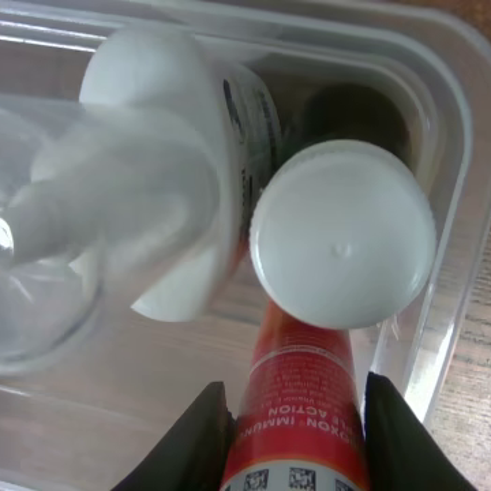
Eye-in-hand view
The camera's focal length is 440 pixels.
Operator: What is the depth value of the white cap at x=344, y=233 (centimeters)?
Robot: 7.4 centimeters
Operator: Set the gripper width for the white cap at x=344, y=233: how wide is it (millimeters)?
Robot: 31 millimeters
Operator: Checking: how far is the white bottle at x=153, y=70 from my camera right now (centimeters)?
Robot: 8.2 centimeters
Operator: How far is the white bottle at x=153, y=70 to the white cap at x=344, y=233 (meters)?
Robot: 0.046 meters
